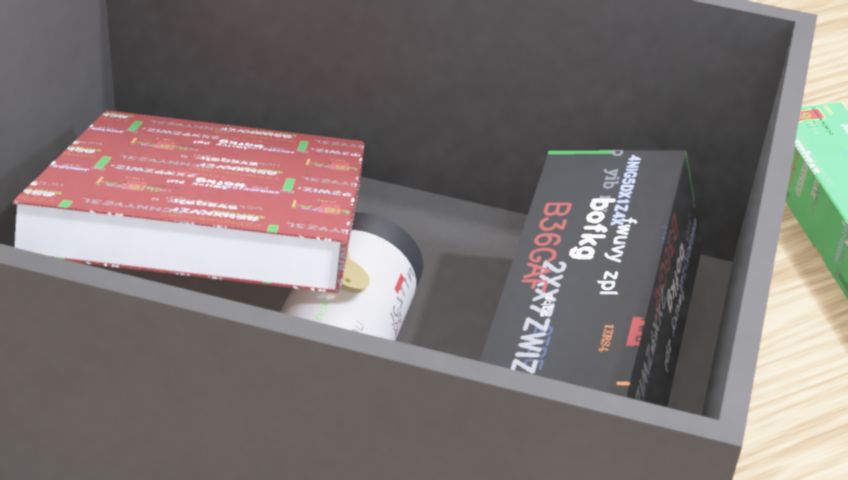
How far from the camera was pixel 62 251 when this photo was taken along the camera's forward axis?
716 mm

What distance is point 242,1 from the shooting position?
0.906 m

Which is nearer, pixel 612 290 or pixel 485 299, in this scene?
pixel 612 290

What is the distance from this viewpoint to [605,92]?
87.9 cm

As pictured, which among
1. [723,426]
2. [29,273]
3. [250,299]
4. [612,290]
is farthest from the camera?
[250,299]

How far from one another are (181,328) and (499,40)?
0.982ft

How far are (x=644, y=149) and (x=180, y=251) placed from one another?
0.297 metres

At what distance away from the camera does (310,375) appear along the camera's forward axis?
0.650 metres

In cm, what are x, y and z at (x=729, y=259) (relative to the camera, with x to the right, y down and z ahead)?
(17.5, 1.1, 93.1)

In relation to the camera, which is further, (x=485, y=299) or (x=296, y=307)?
(x=485, y=299)

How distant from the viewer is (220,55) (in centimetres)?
93.6

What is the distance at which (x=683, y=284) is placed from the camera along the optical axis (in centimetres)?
83.9

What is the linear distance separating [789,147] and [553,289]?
131 millimetres

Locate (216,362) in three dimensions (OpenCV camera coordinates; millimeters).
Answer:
(-84, 50, 660)

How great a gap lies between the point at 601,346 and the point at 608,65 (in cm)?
18.3

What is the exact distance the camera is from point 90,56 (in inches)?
36.59

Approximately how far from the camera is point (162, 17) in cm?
93.0
